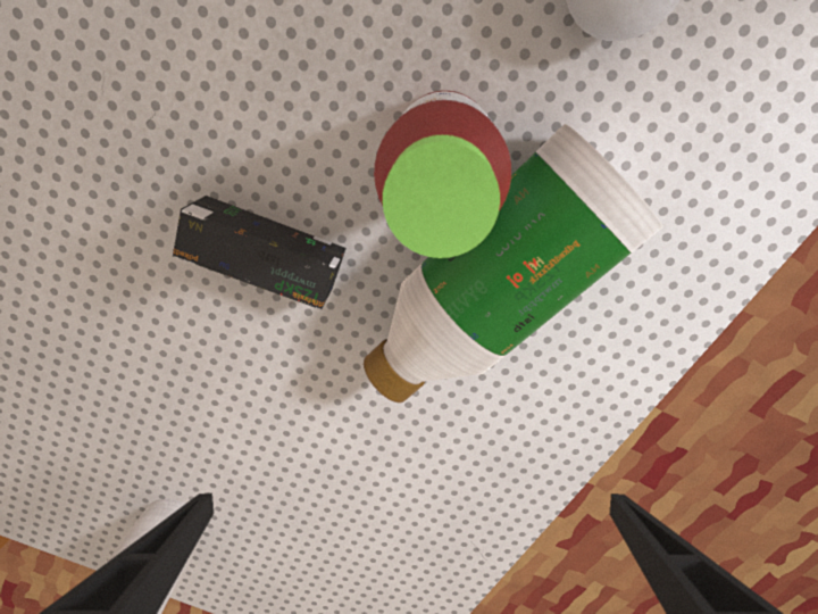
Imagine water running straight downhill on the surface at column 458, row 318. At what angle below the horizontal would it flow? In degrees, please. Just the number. 17
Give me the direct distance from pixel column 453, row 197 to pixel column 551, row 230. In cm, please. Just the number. 7.5
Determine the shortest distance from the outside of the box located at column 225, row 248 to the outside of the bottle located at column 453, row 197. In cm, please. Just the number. 4.9
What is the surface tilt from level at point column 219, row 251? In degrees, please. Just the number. 0
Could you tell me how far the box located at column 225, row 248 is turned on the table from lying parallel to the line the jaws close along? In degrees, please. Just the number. 21
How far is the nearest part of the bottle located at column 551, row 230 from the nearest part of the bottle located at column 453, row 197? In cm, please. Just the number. 0.6
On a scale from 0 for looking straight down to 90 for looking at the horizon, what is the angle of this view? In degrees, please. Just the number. 26
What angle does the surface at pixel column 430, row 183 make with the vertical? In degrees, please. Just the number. 90
